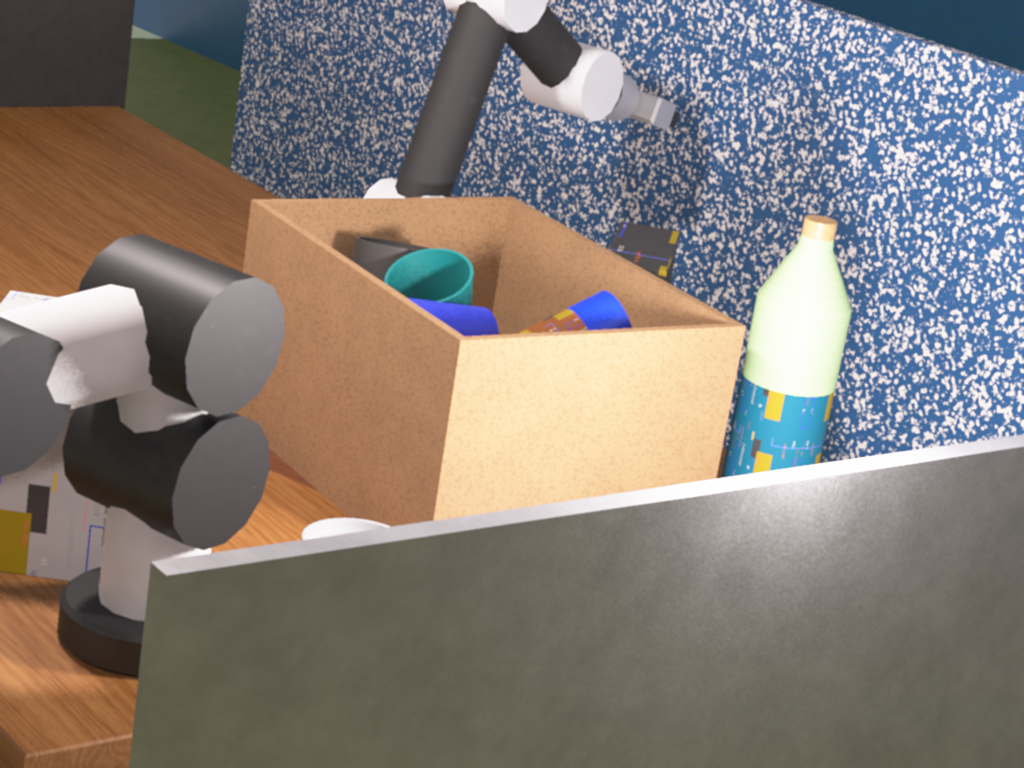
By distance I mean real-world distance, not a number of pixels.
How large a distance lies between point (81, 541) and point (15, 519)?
2.18 inches

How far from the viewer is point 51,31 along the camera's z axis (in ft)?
10.702

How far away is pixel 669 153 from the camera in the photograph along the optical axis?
2722mm

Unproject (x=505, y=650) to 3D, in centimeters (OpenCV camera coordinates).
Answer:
(-0.4, 18.3, 155.0)

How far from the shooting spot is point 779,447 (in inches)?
82.05

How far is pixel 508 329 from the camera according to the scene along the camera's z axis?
2337mm

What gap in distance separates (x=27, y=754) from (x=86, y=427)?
0.831 feet

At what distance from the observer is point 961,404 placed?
7.826 feet

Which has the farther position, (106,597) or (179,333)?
(106,597)

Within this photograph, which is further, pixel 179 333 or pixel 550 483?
pixel 550 483

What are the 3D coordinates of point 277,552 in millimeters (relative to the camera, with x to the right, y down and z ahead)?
(-147, 105, 1409)

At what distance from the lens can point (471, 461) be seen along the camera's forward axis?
6.273 ft

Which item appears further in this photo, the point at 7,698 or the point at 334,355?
the point at 334,355

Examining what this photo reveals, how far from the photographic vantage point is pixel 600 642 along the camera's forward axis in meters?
1.604

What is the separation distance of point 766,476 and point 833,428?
0.888 meters

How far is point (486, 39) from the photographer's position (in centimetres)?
234.6

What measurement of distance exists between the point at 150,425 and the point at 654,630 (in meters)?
0.398
